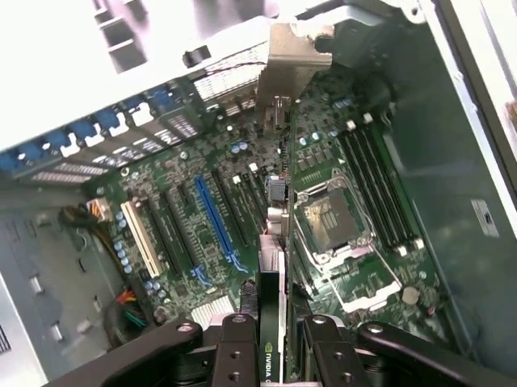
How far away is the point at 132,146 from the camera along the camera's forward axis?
29.5cm

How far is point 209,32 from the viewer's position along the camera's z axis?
0.369 meters

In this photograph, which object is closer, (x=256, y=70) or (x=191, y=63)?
(x=191, y=63)

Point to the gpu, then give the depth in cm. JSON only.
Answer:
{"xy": [272, 299], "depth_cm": 13.3}

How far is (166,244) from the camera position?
1.130ft

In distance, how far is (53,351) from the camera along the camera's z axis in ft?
0.732

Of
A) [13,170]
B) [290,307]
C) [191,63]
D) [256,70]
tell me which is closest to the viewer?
[290,307]

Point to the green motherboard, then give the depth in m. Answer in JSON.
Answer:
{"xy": [201, 161], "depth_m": 0.355}

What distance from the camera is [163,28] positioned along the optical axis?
36.8cm

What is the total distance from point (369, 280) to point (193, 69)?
0.288 metres

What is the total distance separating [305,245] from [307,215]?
3.4cm

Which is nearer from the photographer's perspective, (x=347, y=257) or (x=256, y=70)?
(x=256, y=70)

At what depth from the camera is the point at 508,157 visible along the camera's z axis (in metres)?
0.207

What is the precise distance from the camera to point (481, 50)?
205mm

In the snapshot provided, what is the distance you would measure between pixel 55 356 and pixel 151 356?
19.2 cm

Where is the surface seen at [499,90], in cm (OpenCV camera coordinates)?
(15.8, -7.0, 20.6)

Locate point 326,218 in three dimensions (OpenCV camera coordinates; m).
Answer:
(0.076, 0.024, 0.356)

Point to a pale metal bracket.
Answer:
(293, 60)

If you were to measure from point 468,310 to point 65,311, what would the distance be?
1.253 feet

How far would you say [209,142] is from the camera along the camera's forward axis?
355 mm

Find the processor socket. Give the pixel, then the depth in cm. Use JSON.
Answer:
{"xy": [332, 223], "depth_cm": 35.6}
